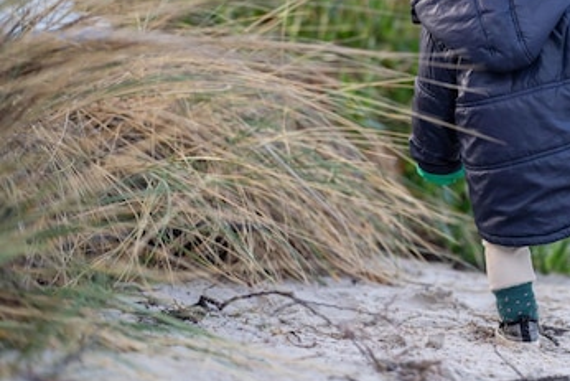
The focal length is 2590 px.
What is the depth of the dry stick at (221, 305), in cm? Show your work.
Edge pixels: (194, 303), (331, 320)
Real size ≈ 33.8 cm
Apparent size = √((331 - 194)² + (320 - 303)²) = 138 px
Depth = focal length · real size / apparent size = 2590 · 33.8 / 138 = 634.4 cm
